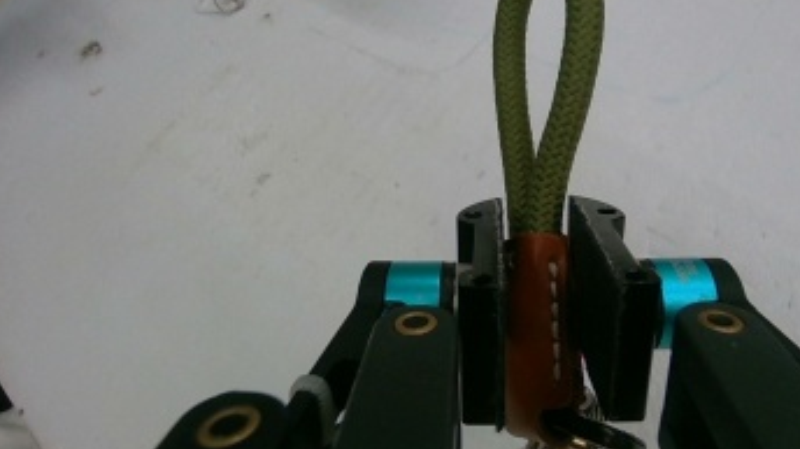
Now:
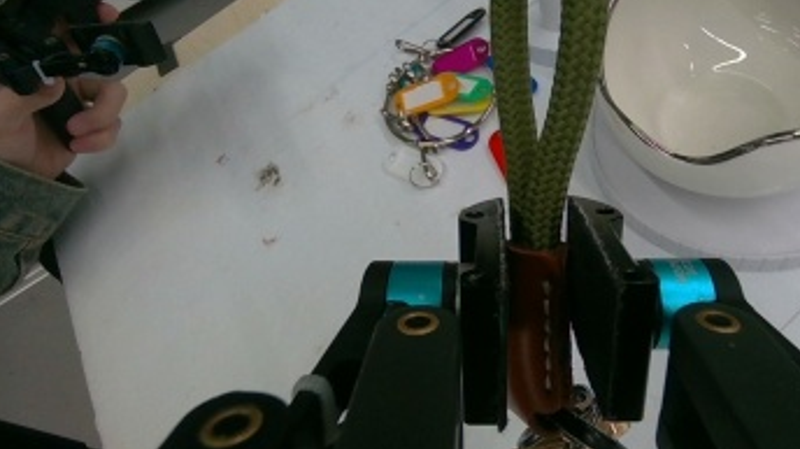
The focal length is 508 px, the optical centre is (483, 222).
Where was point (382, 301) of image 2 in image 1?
on the gripper
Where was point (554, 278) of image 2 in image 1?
moved
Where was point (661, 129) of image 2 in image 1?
out of view
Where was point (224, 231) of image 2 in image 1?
[51, 100]
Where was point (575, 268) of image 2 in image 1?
on the gripper
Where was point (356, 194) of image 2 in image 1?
[173, 35]
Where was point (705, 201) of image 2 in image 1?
out of view
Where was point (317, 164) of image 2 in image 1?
[135, 29]
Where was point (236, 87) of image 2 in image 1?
[50, 3]
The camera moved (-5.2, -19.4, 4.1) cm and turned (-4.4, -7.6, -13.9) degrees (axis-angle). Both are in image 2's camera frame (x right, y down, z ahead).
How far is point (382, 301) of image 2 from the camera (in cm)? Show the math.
In image 1: it moves with the camera, so can't triangulate
Depth by eye ≈ 8.2 cm
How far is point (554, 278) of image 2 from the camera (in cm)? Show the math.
In image 1: it moved, so can't triangulate
Depth by eye ≈ 10.0 cm
